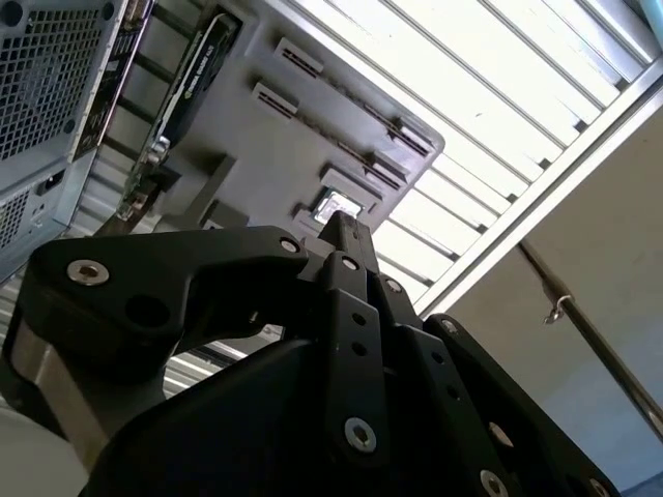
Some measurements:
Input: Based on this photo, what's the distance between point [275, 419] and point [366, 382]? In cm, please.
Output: About 1.7 centimetres, straight-line.
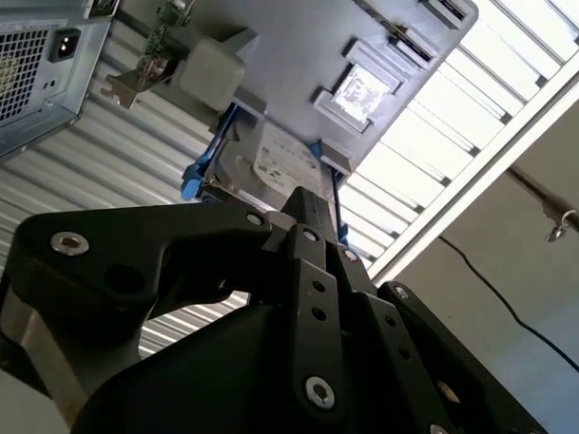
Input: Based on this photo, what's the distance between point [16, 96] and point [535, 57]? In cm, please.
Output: About 41.6 centimetres, straight-line.
